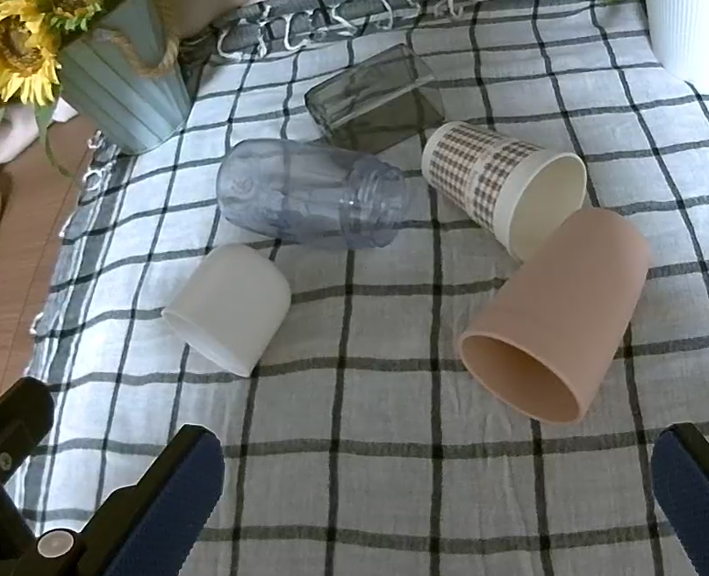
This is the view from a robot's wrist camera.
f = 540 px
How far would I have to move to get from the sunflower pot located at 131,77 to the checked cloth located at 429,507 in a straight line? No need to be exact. 17in
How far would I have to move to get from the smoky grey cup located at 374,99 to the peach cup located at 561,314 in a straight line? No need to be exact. 9in
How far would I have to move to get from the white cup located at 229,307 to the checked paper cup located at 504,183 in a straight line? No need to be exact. 7in
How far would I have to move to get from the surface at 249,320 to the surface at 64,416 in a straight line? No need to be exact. 8in
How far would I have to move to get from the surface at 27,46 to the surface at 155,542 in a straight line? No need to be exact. 16in
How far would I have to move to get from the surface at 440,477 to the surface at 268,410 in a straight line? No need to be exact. 5in
